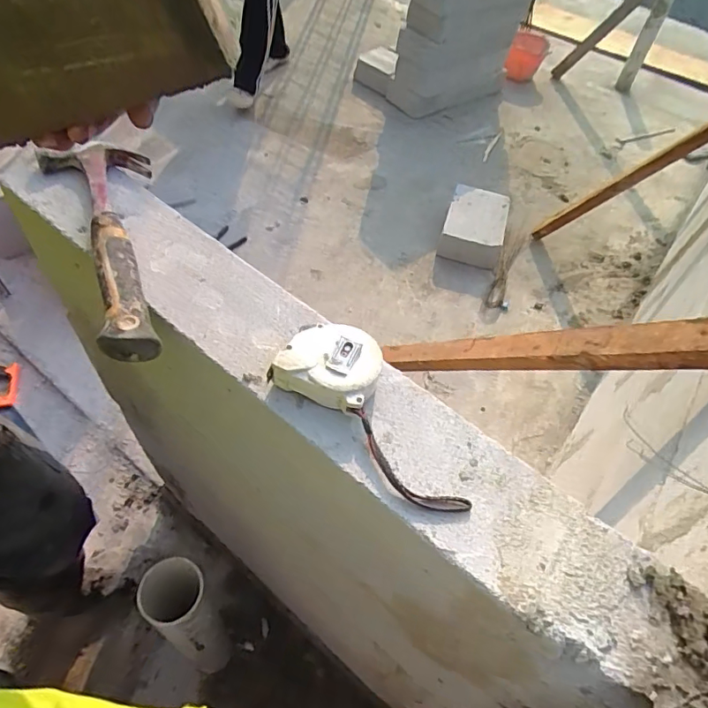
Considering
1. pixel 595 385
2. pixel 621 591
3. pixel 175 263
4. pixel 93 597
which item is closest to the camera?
pixel 621 591

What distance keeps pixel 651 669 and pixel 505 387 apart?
1.228 m

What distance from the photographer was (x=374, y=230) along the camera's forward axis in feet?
6.362

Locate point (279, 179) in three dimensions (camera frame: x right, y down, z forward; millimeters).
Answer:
(-311, -727, 2092)

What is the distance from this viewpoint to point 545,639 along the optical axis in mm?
315

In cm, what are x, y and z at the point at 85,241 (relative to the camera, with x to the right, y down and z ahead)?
(-25.0, -10.5, 46.7)

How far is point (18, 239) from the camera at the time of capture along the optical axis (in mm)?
1558

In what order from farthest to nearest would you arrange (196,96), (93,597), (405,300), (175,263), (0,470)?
(196,96), (405,300), (93,597), (0,470), (175,263)

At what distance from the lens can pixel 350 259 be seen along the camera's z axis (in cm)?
179.2

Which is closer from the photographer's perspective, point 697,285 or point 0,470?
point 0,470

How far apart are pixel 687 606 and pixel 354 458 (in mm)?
238

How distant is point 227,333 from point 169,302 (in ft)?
0.200

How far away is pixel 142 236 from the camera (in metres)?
0.478

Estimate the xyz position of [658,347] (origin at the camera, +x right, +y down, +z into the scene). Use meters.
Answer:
(0.390, -0.008, 0.643)

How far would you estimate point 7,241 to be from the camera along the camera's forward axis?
5.098 feet

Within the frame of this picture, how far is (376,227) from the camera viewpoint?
6.387 feet

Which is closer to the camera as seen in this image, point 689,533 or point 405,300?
point 689,533

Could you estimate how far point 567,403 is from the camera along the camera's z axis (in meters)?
1.461

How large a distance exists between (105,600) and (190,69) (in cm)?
107.0

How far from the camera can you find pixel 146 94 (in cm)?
27.6

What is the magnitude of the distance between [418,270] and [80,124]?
1.552 metres

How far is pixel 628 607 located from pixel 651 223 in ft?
7.049
